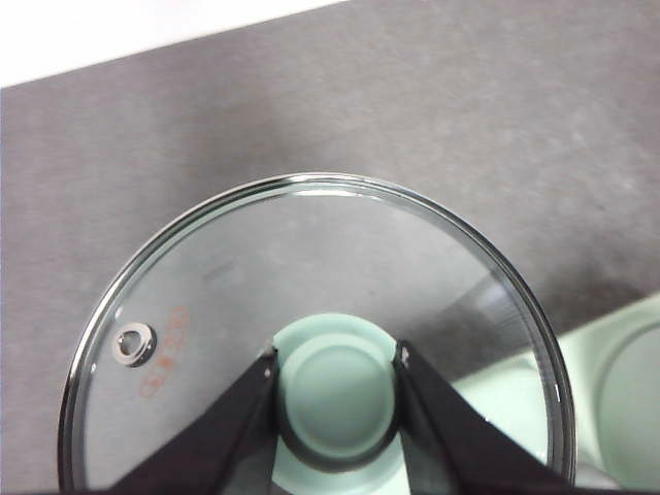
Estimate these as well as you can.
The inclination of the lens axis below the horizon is 71°.
